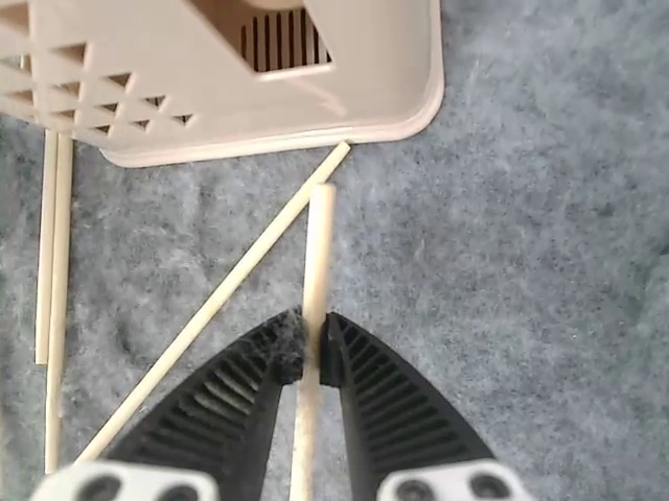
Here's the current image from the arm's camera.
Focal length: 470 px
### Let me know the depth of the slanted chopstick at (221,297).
0.189 m

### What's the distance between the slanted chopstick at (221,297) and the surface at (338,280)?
0.048 m

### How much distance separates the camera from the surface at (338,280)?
0.177 m

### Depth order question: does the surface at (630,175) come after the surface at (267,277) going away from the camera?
no

